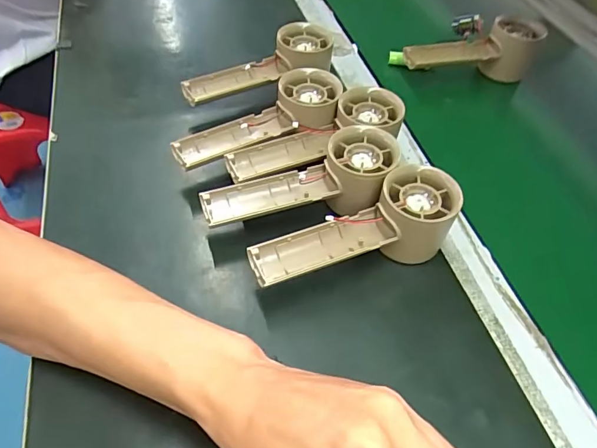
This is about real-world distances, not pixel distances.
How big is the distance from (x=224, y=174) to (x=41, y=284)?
18.4cm

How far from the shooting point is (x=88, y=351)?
9.49 inches

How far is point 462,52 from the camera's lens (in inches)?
20.75

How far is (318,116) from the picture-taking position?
398mm

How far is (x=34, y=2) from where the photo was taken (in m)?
0.748

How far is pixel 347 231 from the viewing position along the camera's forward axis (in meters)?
0.334

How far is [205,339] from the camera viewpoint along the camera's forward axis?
238 mm

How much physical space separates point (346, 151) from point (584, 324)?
0.543m

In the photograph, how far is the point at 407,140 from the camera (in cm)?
43.6

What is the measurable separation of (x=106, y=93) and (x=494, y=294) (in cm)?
42.5

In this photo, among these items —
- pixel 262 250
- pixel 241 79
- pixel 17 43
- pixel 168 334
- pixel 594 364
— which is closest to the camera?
pixel 168 334

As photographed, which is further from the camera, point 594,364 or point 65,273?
point 594,364

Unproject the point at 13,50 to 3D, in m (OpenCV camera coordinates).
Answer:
(-0.505, -0.306, 0.795)

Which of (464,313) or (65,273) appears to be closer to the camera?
(65,273)

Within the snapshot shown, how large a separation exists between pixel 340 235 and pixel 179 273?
0.403 feet

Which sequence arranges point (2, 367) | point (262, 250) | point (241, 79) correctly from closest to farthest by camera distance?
1. point (262, 250)
2. point (241, 79)
3. point (2, 367)

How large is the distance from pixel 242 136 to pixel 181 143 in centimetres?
5.4

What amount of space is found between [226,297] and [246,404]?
128 millimetres

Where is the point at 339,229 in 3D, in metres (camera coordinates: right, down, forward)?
(0.031, 0.004, 0.333)

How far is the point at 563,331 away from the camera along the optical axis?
2.237ft

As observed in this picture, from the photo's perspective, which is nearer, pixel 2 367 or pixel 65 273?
pixel 65 273

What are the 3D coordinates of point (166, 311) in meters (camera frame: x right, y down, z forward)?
(-0.075, 0.050, 0.252)

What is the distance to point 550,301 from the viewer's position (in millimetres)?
675
